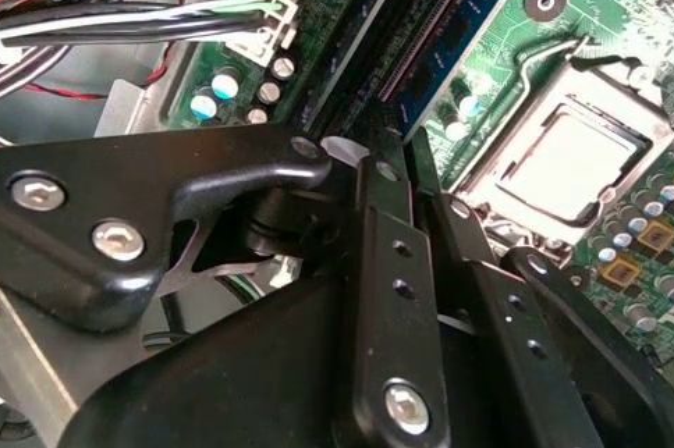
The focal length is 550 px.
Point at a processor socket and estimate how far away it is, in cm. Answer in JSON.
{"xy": [588, 138], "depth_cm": 17.2}
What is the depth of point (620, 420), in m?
0.093
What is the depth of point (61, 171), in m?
0.078
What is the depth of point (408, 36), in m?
0.156
